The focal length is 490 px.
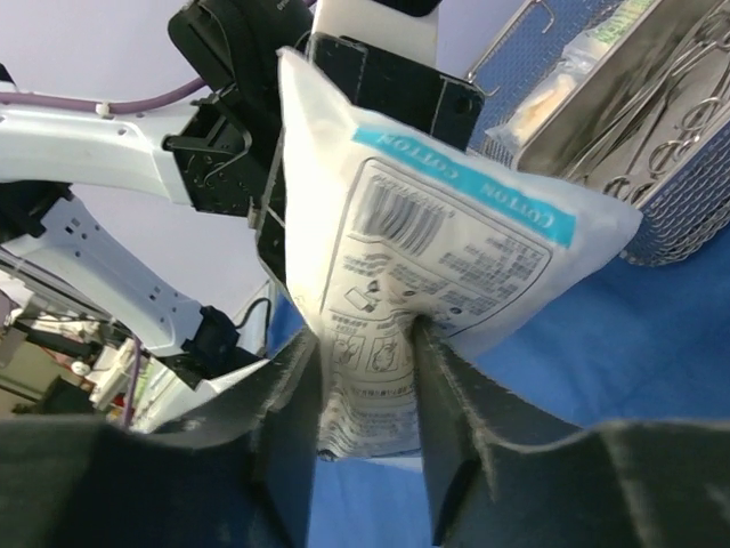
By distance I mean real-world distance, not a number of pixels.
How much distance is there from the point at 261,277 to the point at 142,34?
0.440 m

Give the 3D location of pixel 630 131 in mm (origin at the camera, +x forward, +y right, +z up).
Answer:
(386, 210, 113)

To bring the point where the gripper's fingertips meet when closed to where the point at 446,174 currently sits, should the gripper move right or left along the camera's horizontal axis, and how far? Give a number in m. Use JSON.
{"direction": "right", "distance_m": 0.018}

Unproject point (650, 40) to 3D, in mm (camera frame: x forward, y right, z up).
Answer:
(398, 234, 191)

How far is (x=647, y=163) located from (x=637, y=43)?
11.9 cm

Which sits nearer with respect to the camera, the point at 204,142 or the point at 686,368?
the point at 686,368

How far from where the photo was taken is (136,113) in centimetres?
35.2

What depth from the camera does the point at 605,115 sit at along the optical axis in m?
0.414

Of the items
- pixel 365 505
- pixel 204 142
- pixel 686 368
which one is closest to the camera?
pixel 686 368

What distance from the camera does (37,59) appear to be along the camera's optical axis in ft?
2.305

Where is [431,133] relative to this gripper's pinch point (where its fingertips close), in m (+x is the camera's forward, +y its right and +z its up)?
(0.064, 0.028, 0.078)

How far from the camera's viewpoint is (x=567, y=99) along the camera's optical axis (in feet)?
1.350

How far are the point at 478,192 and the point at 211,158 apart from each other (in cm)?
24.4

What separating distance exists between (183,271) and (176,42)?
68.9 centimetres

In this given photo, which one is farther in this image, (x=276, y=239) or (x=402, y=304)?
(x=276, y=239)

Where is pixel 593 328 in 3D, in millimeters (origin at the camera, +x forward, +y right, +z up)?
(318, 149, -35)

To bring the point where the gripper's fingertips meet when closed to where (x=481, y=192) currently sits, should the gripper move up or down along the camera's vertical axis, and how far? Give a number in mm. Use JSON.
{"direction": "up", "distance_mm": 36}

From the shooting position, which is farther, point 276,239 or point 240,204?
point 240,204

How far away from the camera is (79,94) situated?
735 millimetres

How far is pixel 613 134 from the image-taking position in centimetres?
40.0

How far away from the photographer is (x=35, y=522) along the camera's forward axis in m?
0.030

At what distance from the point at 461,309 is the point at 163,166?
0.901 ft

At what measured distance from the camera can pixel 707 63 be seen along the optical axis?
363mm

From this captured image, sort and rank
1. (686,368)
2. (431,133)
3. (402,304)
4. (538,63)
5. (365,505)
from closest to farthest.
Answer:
(402,304)
(431,133)
(686,368)
(365,505)
(538,63)

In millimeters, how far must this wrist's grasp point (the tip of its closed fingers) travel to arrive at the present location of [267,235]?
100

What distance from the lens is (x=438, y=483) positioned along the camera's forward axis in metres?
0.091

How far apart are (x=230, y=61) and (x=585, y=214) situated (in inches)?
8.69
